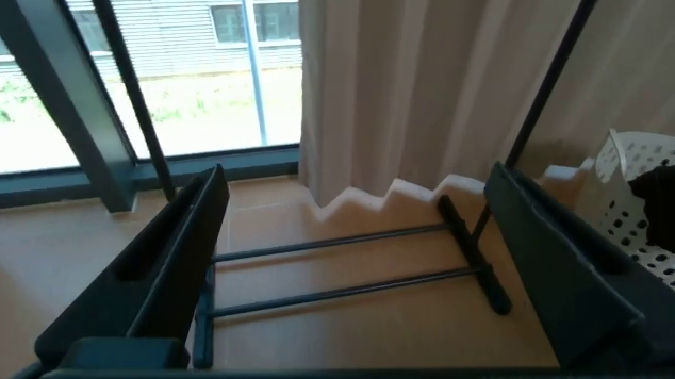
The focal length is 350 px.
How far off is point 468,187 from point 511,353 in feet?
1.937

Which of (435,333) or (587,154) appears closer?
(435,333)

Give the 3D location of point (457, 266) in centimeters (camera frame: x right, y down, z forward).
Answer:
(34.5, 22.2, 100.9)

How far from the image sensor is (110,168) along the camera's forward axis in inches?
41.40

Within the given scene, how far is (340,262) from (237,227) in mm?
345

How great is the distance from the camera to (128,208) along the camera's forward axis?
44.89 inches

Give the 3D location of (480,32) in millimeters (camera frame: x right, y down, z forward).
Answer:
(362, -398, 883)

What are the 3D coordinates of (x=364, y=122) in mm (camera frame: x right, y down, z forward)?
(79, -194, 1017)

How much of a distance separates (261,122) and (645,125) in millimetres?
1317

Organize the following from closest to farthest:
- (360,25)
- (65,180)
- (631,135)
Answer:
1. (360,25)
2. (631,135)
3. (65,180)

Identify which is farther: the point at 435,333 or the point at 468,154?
the point at 468,154

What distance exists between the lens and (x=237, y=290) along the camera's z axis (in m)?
0.933

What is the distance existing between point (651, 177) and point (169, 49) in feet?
4.142

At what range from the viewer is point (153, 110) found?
3.708 feet

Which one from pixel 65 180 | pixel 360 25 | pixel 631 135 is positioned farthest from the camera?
pixel 65 180

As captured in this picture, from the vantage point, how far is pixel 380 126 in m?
1.001

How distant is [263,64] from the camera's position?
109.7cm

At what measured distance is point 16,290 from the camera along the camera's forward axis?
0.915 metres

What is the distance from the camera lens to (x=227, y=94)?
113.9cm

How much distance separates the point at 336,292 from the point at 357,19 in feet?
2.263

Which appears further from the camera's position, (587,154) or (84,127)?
(587,154)

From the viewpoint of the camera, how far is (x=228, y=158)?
1.255 metres

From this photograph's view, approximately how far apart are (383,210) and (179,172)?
0.711 m
